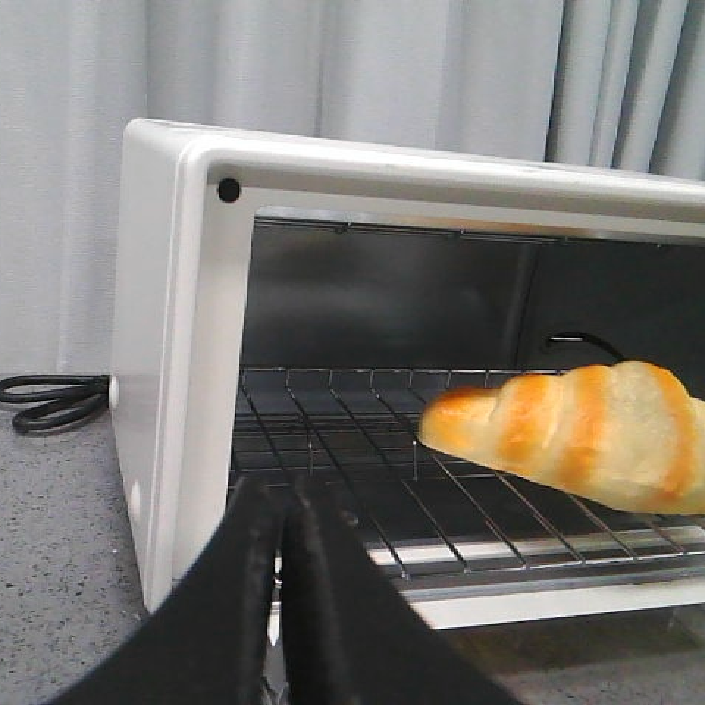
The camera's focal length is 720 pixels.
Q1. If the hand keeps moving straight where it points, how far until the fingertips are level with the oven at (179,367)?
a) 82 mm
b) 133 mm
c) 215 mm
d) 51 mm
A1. b

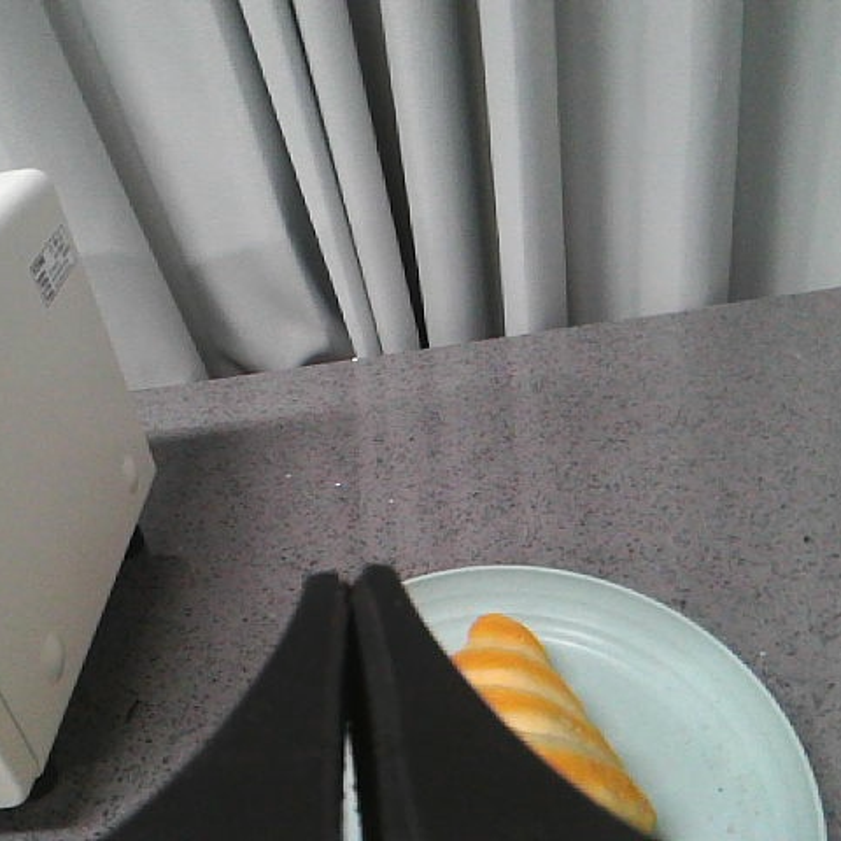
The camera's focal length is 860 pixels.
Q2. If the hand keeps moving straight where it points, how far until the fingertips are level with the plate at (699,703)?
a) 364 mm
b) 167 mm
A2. b

